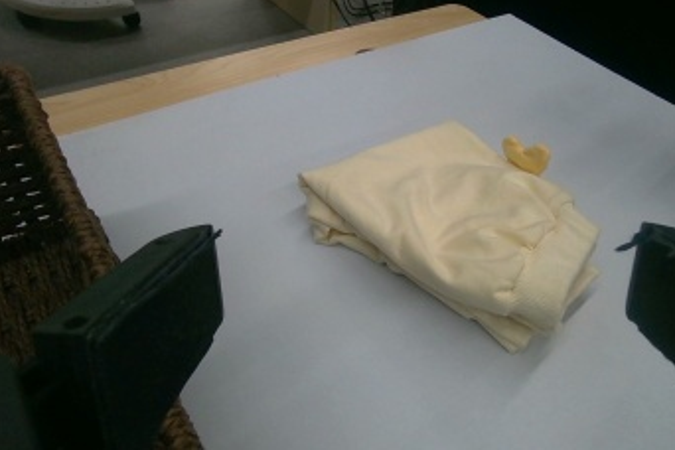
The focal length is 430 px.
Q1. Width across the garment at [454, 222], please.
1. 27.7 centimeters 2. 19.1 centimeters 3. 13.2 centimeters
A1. 2. 19.1 centimeters

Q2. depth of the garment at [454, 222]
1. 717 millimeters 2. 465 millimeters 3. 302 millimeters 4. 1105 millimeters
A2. 3. 302 millimeters

